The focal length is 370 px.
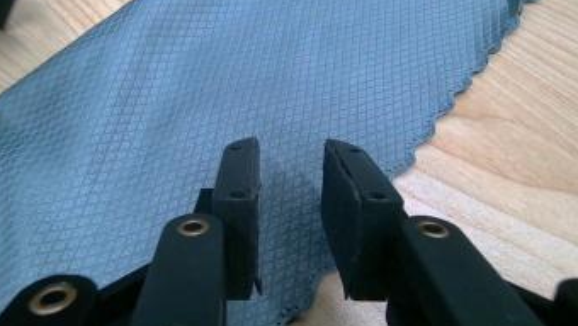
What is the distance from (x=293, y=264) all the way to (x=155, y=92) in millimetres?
77

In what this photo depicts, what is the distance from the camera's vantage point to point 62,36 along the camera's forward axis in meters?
0.140

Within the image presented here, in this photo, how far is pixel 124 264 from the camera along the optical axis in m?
0.088

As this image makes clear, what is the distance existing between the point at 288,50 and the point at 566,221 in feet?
0.355

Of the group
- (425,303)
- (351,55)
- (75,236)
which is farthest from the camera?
(351,55)

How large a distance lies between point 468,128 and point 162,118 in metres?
0.105

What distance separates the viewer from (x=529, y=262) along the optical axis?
0.111 meters

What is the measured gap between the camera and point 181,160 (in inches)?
4.07

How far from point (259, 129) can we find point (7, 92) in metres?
0.086

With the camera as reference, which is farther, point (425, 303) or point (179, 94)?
point (179, 94)

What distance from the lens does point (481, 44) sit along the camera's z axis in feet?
0.494

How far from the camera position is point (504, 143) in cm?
13.0

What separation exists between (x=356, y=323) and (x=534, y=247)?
5.9 centimetres

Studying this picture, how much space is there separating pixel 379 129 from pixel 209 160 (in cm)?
6.0

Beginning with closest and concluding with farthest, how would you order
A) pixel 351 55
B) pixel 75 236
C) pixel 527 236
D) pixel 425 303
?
pixel 425 303 < pixel 75 236 < pixel 527 236 < pixel 351 55

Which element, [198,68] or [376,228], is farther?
[198,68]

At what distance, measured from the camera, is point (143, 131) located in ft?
0.389

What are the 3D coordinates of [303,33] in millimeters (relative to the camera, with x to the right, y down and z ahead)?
(6, -52, 149)

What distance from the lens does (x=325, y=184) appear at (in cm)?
9.7

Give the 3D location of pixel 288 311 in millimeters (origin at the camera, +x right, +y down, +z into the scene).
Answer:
(0, 38, 96)

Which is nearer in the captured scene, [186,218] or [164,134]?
[186,218]

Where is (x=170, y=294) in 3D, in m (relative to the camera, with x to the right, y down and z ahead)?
(-0.017, 0.019, 0.053)

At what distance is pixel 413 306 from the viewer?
0.066 meters
